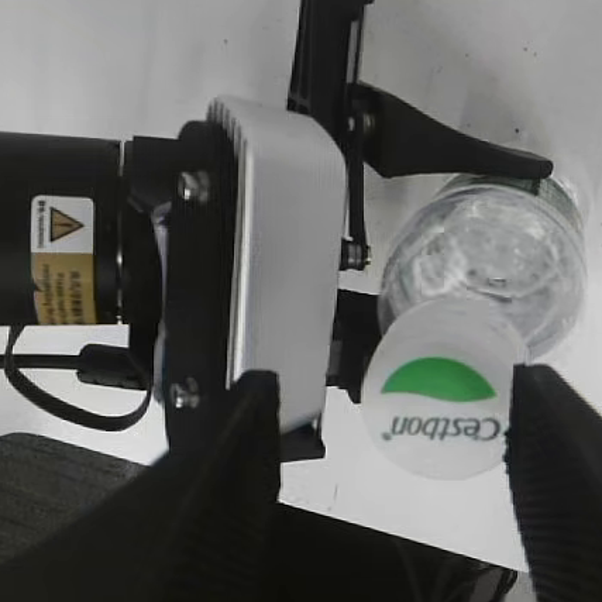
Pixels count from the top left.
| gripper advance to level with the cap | 1cm. |
